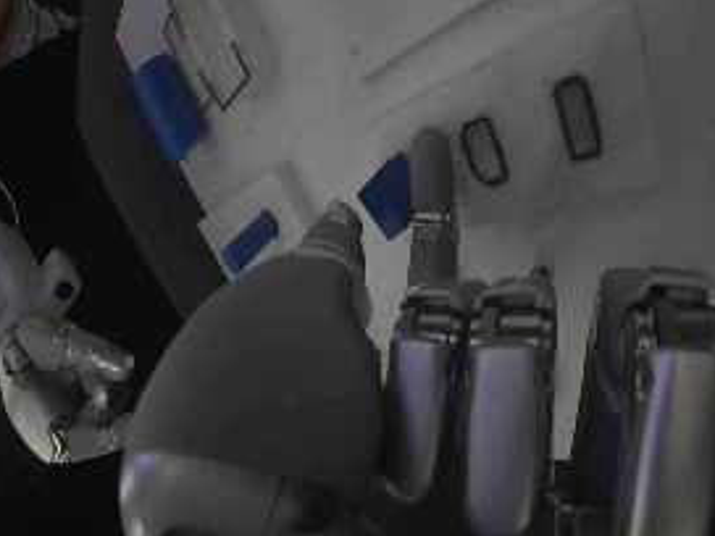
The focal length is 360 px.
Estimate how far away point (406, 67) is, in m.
0.145
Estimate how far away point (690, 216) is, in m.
0.104
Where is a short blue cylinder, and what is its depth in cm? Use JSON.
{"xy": [169, 111], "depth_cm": 22.5}
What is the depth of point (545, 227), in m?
0.145
